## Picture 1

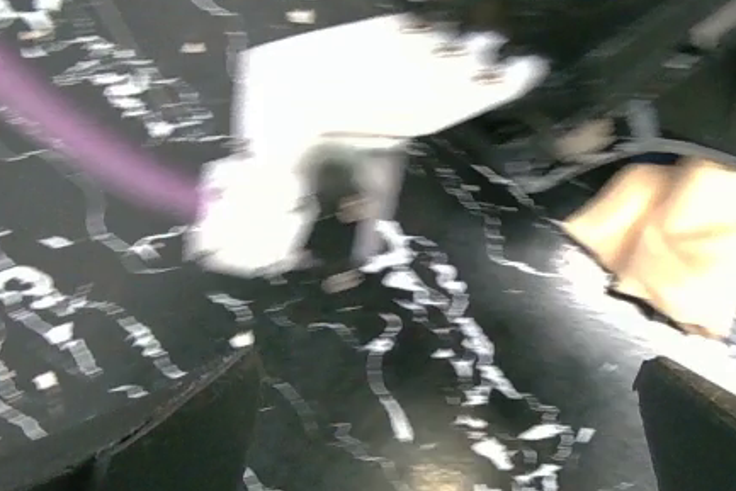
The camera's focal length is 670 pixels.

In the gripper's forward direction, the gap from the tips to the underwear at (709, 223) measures 7.6 centimeters.
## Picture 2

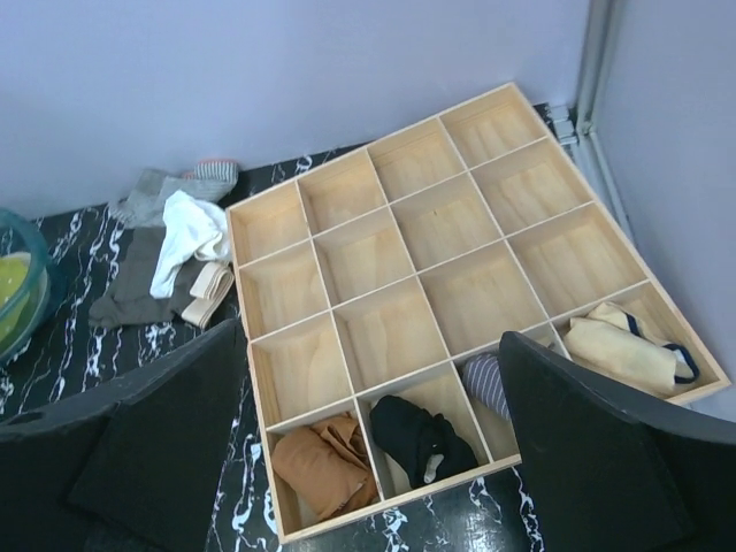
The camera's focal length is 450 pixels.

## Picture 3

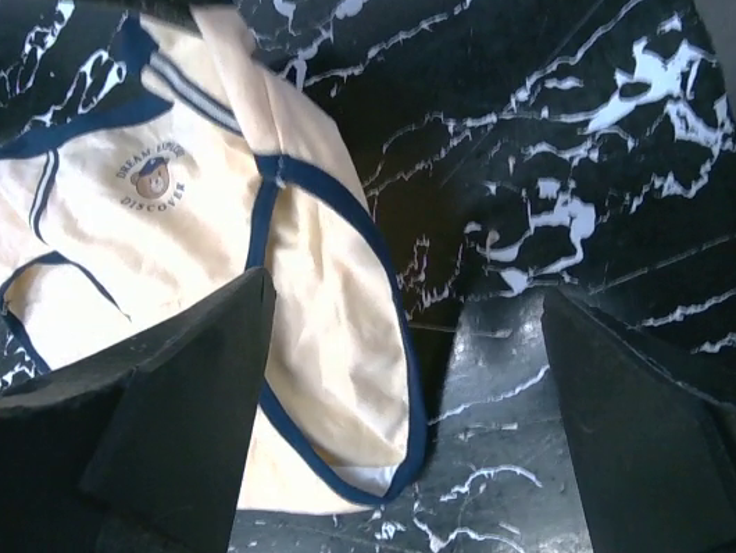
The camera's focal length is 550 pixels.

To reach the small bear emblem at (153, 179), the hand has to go left.
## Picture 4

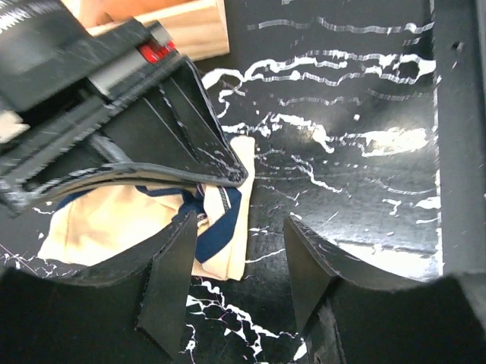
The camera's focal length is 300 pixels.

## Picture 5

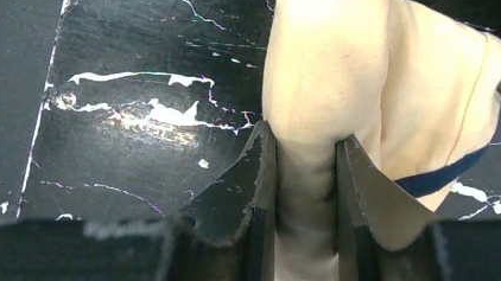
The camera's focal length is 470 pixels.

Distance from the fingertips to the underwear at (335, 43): 4.0 centimeters.
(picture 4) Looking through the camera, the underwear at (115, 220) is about 21.3 centimeters away.
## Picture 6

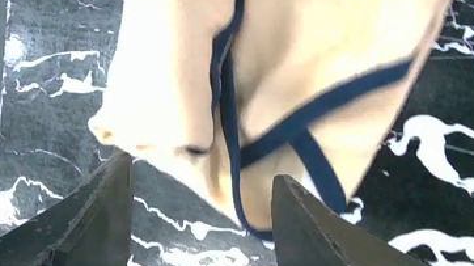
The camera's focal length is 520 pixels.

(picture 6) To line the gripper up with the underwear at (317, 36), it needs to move 4.1 centimeters right.
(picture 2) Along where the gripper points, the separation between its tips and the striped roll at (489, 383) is 12.9 centimeters.
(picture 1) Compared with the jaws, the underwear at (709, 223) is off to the right.
